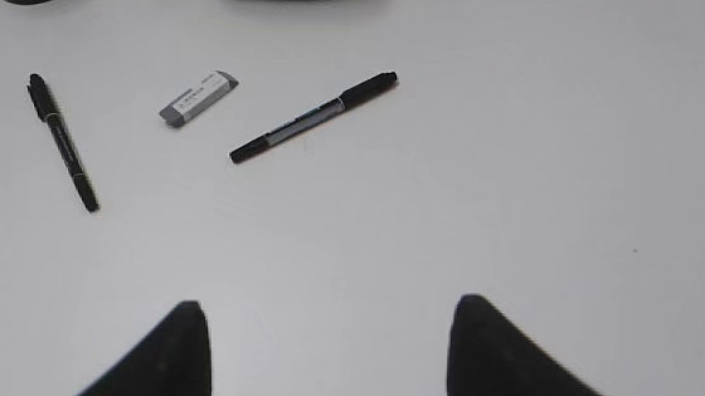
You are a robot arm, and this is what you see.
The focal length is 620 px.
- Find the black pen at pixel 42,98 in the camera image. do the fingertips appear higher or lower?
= lower
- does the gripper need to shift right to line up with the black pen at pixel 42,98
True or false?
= false
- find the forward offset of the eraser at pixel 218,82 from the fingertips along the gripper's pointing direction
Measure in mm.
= 361
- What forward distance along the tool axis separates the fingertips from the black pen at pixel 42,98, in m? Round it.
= 0.36
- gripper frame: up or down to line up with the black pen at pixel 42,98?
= down
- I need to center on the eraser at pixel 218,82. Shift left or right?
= left
